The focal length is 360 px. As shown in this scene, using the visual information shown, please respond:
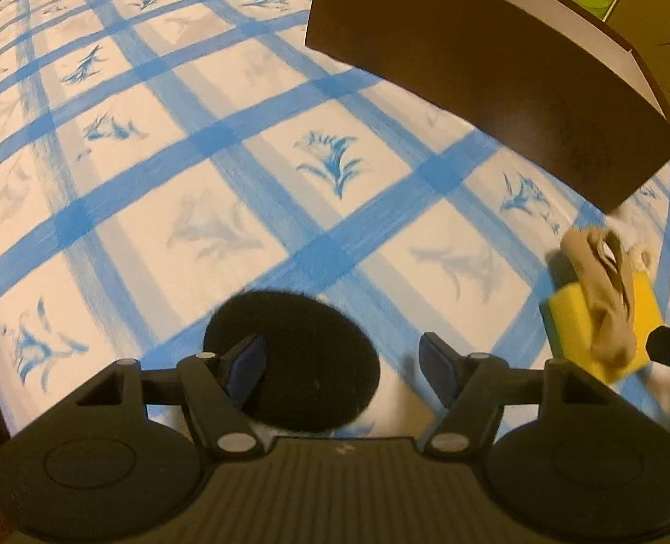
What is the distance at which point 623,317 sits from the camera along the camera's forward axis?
16.7 centimetres

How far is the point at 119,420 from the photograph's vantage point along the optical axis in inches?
2.46

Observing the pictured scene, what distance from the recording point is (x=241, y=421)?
70 mm

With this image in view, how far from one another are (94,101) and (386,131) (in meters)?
0.24

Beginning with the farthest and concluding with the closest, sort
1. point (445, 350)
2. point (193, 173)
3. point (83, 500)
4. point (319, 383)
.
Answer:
point (193, 173), point (319, 383), point (445, 350), point (83, 500)

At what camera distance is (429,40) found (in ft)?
0.78

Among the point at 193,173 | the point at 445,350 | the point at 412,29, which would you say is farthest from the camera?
the point at 412,29

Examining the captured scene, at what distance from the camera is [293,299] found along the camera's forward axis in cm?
18.0

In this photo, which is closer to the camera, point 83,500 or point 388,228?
point 83,500

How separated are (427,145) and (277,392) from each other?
20.6 cm

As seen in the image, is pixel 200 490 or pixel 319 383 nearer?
pixel 200 490

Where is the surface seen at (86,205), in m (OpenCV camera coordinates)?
(-0.157, -0.039, 0.187)

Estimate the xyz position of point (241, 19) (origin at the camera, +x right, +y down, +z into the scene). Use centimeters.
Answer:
(-9.9, -25.8, 30.0)

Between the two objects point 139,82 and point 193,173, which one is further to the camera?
point 139,82

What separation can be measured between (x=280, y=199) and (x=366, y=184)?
5.8cm

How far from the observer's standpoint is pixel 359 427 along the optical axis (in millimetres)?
167

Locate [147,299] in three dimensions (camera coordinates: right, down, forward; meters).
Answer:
(-0.099, 0.016, 0.173)

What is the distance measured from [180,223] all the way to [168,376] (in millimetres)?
123

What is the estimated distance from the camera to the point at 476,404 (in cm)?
7.6

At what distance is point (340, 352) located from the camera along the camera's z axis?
0.566ft

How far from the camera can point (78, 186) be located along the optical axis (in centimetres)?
19.1

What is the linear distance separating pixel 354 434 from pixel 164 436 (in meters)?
0.12

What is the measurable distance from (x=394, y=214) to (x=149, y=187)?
0.510ft
